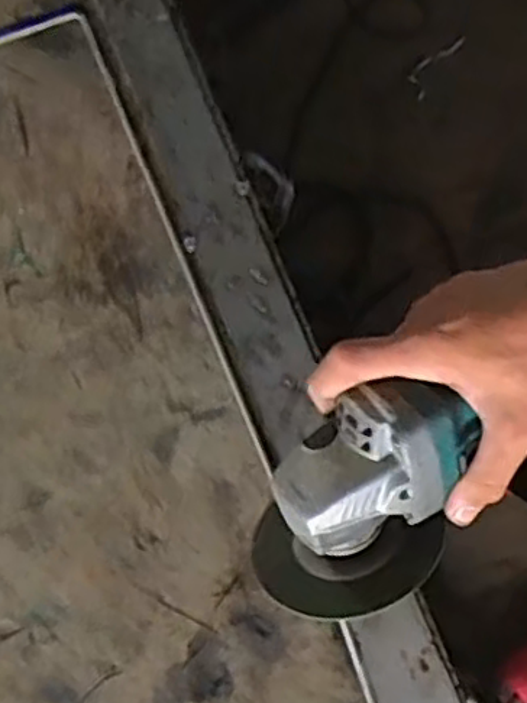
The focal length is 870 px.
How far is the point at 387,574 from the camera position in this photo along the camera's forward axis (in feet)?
1.415

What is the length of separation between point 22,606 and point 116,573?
64 mm

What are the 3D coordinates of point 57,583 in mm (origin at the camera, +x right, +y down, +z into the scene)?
(-132, 152, 574)

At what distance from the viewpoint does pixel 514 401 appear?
1.315 ft

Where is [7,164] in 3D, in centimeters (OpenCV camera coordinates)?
(-18.4, -13.6, 66.9)

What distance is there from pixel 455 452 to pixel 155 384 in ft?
0.844

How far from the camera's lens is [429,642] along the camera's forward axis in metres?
0.541

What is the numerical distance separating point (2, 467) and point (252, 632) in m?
0.200

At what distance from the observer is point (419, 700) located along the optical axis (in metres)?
0.535

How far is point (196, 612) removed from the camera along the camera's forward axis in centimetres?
56.2

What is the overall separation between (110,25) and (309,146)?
0.841 metres

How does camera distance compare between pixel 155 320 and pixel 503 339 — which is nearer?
pixel 503 339

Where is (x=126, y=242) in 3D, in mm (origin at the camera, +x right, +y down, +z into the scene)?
(-96, -77, 642)

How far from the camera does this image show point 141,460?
0.594m

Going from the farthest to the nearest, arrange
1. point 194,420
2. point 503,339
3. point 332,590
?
point 194,420 > point 332,590 > point 503,339

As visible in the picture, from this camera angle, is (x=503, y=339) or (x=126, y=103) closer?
(x=503, y=339)

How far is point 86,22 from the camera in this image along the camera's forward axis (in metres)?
0.687

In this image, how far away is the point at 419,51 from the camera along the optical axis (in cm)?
154.2

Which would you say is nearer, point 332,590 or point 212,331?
point 332,590

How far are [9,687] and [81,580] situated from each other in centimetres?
7.9

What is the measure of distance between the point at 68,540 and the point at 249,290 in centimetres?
20.9

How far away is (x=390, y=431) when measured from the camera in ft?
1.325

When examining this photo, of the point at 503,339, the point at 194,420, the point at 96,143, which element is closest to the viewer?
the point at 503,339
